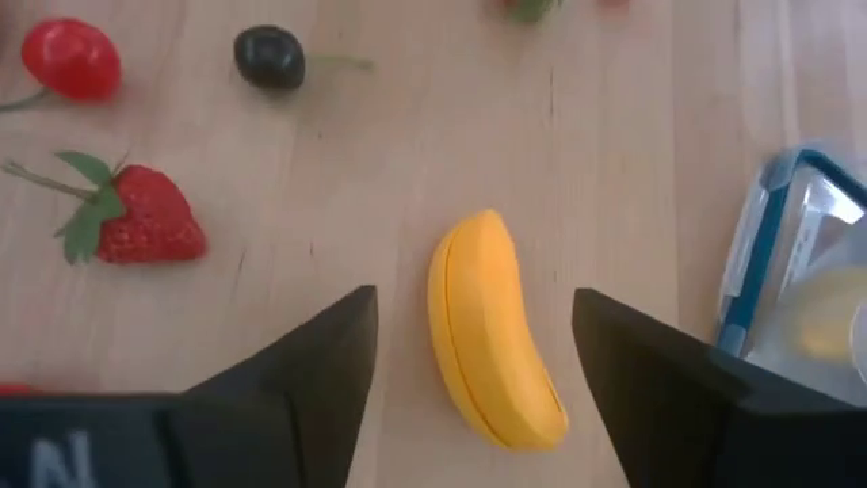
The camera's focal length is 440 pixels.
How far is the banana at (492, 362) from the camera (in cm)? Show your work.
Physical size ≈ 8.5 cm
Opposite edges: (452, 228), (519, 449)
Size in pixels = √((519 − 452)² + (449 − 228)²) = 231 px
Depth = focal length × physical size / size in pixels = 440 × 8.5 / 231 = 16.2 cm
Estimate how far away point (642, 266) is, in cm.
21.4
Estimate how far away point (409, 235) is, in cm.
18.2
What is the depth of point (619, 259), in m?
0.211
